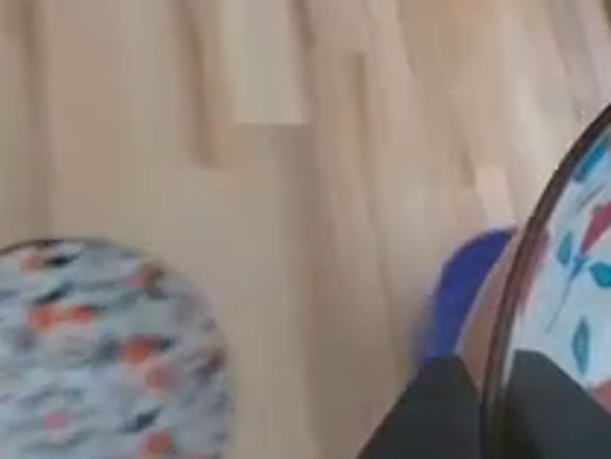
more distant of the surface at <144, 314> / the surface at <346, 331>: the surface at <346, 331>
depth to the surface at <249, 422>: 430 millimetres
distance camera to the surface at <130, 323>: 401 millimetres
